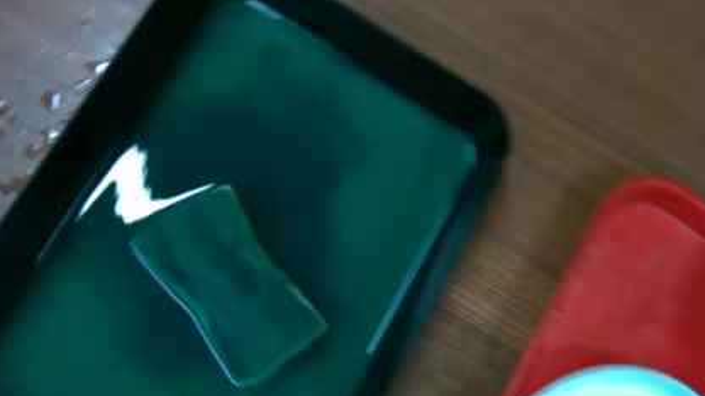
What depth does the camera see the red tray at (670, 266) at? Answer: approx. 13.9 inches
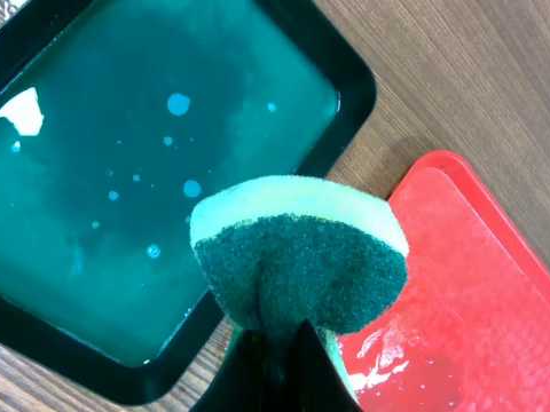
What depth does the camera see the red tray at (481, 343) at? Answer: approx. 15.0 inches
